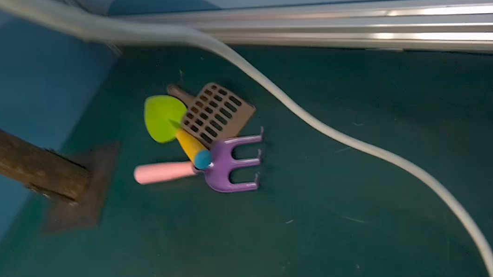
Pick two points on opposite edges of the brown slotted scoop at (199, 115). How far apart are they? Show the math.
Physical size ≈ 8.1 cm
Opposite edges: (188, 133), (220, 86)
Size in pixels = √((220 − 188)² + (133 − 86)²) = 57 px
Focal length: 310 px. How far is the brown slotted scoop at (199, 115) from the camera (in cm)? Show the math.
Distance from the camera = focal length × physical size ÷ size in pixels = 310 × 8.1 ÷ 57 = 44.1 cm
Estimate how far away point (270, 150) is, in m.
0.406
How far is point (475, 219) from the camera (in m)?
0.271
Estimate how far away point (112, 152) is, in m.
0.570
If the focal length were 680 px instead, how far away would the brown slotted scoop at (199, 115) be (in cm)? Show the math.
Distance from the camera = focal length × physical size ÷ size in pixels = 680 × 8.1 ÷ 57 = 96.6 cm
